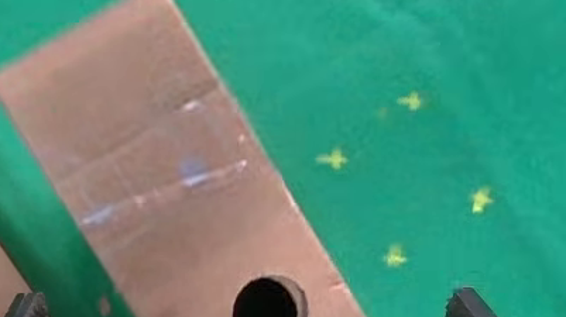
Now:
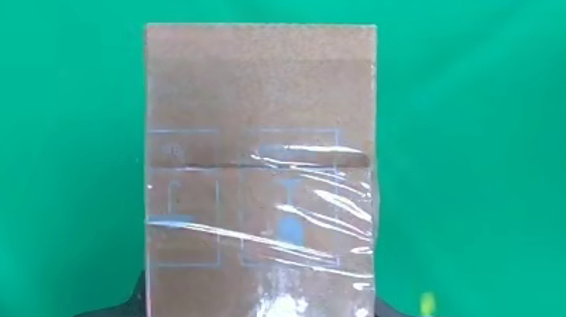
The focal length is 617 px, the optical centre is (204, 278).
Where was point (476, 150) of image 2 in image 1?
[549, 22]
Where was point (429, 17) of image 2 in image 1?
out of view
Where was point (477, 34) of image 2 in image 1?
out of view
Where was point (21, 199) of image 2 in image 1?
hidden
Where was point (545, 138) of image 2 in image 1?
out of view
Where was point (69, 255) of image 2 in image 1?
hidden
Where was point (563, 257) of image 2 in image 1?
out of view
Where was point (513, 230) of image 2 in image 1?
out of view
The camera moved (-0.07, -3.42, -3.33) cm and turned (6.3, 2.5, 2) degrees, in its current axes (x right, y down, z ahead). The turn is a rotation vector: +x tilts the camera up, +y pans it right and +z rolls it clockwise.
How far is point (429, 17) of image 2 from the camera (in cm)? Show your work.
Same point in image 1: out of view, so can't triangulate
Depth ≈ 45.1 cm
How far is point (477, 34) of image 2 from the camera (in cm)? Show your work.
Same point in image 1: out of view, so can't triangulate
Depth ≈ 45.6 cm
